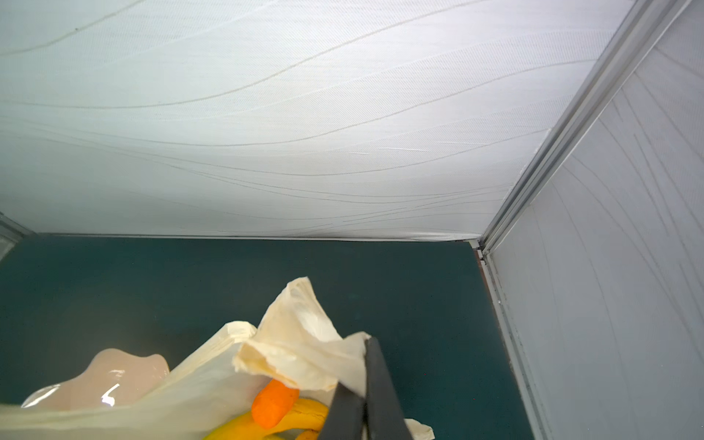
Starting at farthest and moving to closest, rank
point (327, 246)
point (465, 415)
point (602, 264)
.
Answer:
point (327, 246)
point (465, 415)
point (602, 264)

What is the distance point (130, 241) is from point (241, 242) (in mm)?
283

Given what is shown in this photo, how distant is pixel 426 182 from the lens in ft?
1.641

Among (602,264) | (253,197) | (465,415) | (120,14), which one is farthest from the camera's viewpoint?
(253,197)

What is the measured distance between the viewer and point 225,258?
610mm

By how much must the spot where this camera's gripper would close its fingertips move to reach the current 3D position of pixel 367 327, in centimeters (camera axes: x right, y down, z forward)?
(2.2, 17.3, 42.5)

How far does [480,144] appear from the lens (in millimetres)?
431

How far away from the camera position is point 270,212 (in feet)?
1.917

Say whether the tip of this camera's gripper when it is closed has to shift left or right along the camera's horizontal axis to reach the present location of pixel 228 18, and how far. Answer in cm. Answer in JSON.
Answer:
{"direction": "left", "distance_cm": 15.8}

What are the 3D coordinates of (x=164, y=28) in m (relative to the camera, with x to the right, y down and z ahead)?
(-0.246, -0.221, 0.312)

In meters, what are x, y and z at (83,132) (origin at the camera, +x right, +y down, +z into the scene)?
(-0.475, -0.131, 0.426)

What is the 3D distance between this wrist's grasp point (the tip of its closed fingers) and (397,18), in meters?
0.346

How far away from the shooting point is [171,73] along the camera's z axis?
35.3cm

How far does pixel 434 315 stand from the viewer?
1.760 ft

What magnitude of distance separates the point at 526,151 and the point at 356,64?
33.1 cm

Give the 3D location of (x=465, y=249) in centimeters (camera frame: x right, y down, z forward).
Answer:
(27.9, 8.5, 63.6)

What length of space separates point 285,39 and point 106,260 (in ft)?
2.197

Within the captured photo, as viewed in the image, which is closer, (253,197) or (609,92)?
(609,92)

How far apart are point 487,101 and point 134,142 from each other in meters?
0.602

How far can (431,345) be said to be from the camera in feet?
1.643

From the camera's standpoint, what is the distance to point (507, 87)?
35.8 cm

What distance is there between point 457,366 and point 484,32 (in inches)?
20.48

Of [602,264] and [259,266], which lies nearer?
[602,264]

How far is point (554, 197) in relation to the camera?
1.406ft

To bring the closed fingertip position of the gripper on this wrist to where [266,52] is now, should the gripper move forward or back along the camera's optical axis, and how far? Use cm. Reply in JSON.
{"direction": "forward", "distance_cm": 23.7}

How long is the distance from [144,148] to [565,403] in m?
0.836

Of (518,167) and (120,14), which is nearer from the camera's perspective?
(120,14)
